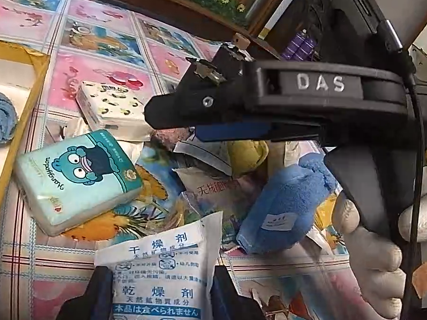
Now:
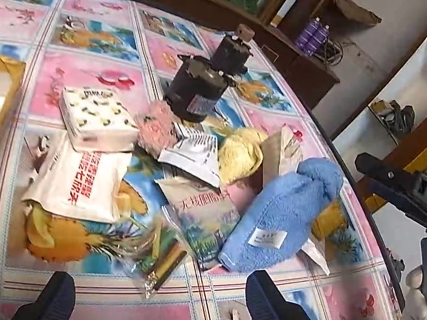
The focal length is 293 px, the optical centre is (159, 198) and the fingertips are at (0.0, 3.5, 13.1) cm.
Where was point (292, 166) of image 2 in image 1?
[295, 159]
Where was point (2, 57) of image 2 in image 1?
[26, 49]
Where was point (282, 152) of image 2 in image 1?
[286, 145]
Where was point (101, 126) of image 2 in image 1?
[122, 115]
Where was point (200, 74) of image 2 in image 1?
[207, 75]
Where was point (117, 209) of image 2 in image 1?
[140, 194]
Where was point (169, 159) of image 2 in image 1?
[185, 149]
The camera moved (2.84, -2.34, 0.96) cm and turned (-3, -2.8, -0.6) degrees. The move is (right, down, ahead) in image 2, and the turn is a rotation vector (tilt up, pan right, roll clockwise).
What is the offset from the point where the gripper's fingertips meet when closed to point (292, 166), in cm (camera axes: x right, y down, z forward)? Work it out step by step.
Match in image 1: (295, 159)
Lens distortion: too large to triangulate
Estimated depth ≈ 29.2 cm
Right of the camera ≈ 14.4 cm
Down from the camera ≈ -3.5 cm
Offset = (right, down, depth) - fingertips = (14.4, -3.5, 29.2) - (0.0, 3.5, 13.1) = (14.4, -7.0, 16.1) cm
Between the fingers? no
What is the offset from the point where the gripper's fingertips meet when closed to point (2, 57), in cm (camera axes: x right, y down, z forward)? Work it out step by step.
Match in image 1: (26, 49)
Lens distortion: too large to triangulate
Estimated depth ≈ 20.3 cm
Right of the camera ≈ -13.5 cm
Down from the camera ≈ -12.0 cm
Offset = (right, down, depth) - fingertips = (-13.5, -12.0, 20.3) - (0.0, 3.5, 13.1) = (-13.5, -15.5, 7.2) cm
Between the fingers? no
